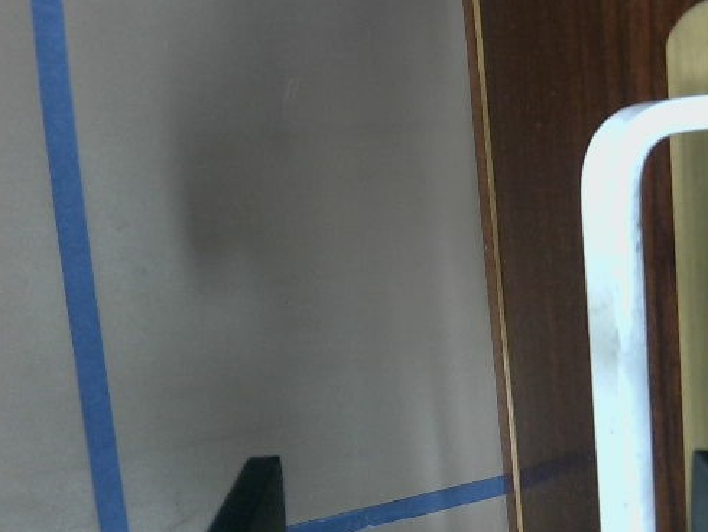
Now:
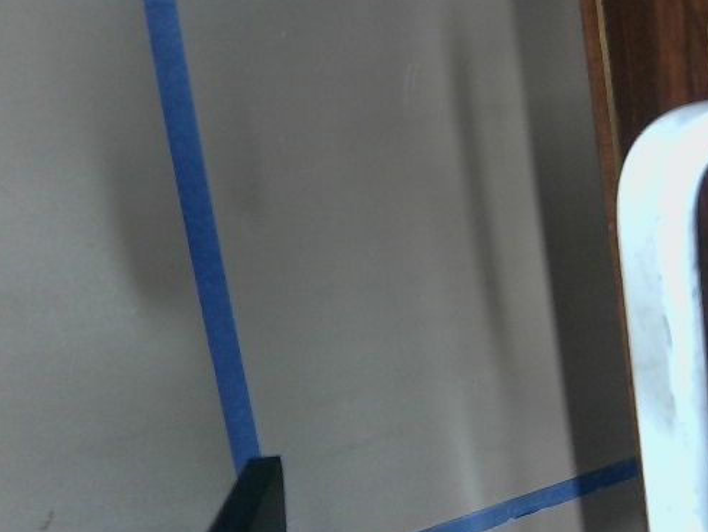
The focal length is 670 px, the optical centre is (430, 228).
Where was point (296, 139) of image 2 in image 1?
[172, 142]
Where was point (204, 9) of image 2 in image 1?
[89, 16]
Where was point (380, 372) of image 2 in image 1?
[243, 370]
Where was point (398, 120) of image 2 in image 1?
[274, 132]
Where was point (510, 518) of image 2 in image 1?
[369, 524]
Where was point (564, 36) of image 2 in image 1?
[447, 65]
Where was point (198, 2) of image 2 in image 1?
[84, 9]
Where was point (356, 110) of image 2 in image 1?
[233, 119]
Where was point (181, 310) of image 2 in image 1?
[46, 293]
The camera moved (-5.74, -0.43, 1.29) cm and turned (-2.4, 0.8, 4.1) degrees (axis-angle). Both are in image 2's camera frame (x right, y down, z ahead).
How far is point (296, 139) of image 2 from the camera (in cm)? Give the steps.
In image 1: (172, 142)
Lens distortion: small
With the camera's turn undone = (172, 142) rotated by (2.4, -0.8, -4.1) degrees = (153, 132)
Parallax in x = 153 - 296 = -143 px
Pixels from centre = 153 - 430 = -277 px
Depth = (focal length * move right - pixels from centre * move ahead) / parallax = (670 * (-5.74) - (-277) * 1.29) / (-143) = (-3845.8 - (-357.33)) / (-143) = -3488.47 / (-143) = 24.4 cm
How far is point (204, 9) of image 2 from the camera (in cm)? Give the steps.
In image 1: (89, 16)
Lens distortion: small
With the camera's turn undone = (89, 16) rotated by (2.4, -0.8, -4.1) degrees = (57, 9)
Parallax in x = 57 - 204 = -147 px
Pixels from centre = 57 - 430 = -373 px
Depth = (focal length * move right - pixels from centre * move ahead) / parallax = (670 * (-5.74) - (-373) * 1.29) / (-147) = (-3845.8 - (-481.17)) / (-147) = -3364.63 / (-147) = 22.9 cm
